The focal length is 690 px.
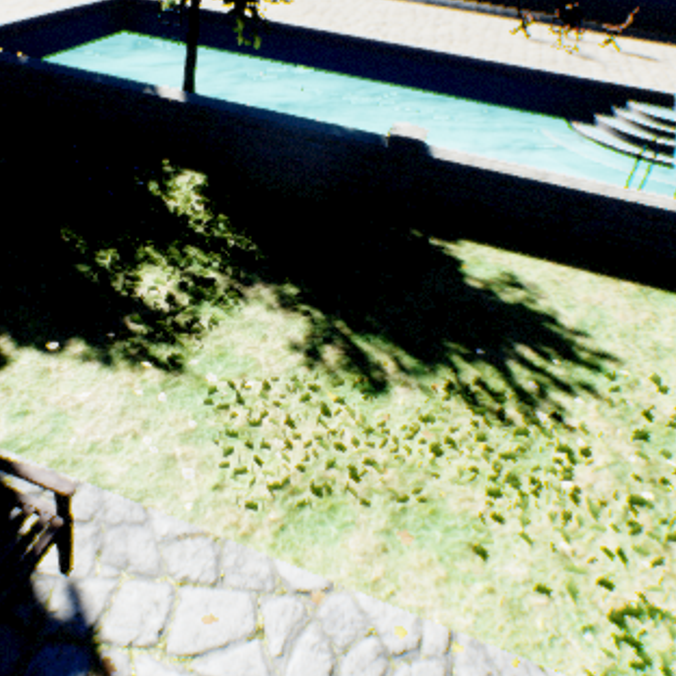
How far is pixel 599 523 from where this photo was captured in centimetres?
534

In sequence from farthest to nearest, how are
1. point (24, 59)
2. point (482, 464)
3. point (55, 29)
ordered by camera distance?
point (55, 29) → point (24, 59) → point (482, 464)

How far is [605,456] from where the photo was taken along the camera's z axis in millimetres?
5961

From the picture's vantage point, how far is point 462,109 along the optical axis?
18.3 metres

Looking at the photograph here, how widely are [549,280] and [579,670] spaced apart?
4.79 m

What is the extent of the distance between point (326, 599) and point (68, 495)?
1680 mm

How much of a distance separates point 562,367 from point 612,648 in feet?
9.39

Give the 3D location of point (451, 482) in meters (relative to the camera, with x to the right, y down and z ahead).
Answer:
(0.78, 1.03, 5.36)

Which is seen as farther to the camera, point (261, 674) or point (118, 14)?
point (118, 14)

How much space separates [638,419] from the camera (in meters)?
6.45

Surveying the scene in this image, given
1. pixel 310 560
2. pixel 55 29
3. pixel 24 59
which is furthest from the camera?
pixel 55 29

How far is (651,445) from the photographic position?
6.19m

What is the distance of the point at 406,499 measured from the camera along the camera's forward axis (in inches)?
200

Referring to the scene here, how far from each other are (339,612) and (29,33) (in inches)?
614

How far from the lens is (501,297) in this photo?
777 cm

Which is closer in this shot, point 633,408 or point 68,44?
point 633,408

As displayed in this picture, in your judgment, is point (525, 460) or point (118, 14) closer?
point (525, 460)

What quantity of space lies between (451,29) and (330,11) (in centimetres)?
362

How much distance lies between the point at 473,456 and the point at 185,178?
541cm

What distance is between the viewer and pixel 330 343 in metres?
6.47

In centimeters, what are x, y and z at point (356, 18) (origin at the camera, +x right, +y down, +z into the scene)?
(46, -948, 2014)

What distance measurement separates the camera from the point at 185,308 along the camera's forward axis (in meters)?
6.43

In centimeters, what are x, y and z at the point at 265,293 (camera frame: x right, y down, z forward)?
(-77, -46, 696)
